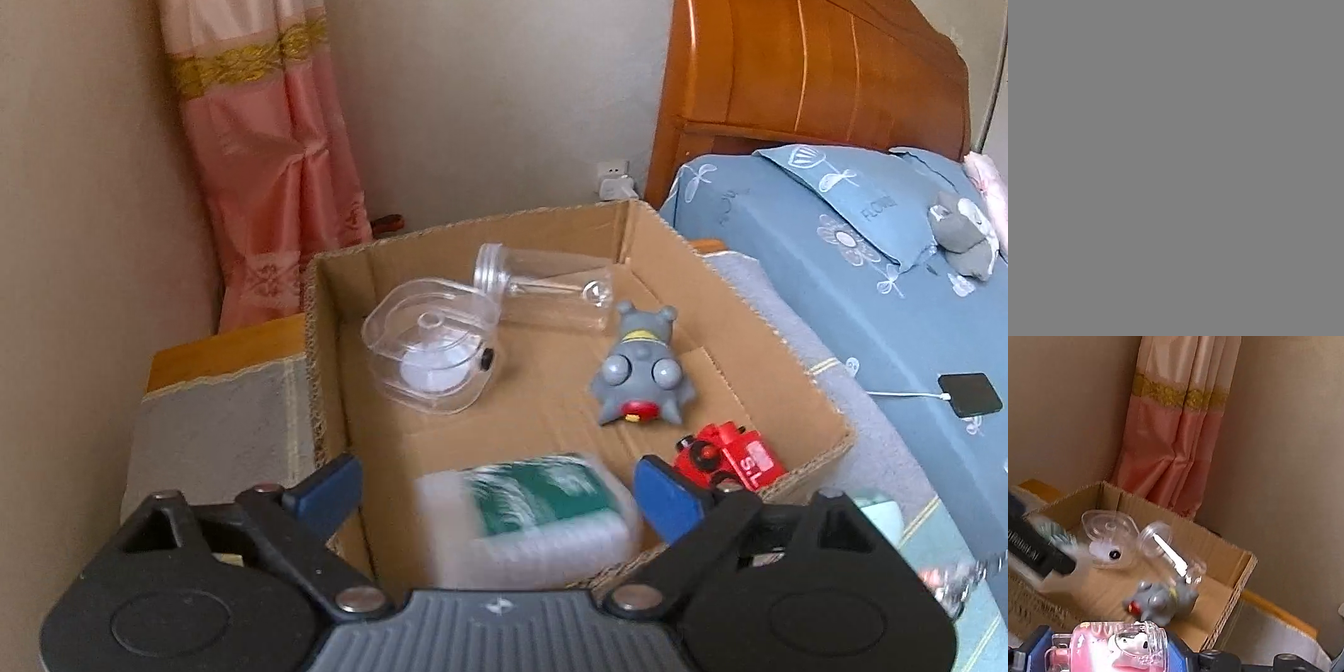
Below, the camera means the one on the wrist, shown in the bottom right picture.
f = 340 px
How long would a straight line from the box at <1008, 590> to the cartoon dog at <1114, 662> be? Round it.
Close to 0.22 m.
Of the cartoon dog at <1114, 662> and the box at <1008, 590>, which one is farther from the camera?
The farther one is the box.
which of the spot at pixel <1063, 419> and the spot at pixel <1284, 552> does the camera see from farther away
The farther one is the spot at pixel <1284, 552>.
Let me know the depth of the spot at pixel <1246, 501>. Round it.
About 1.15 m.
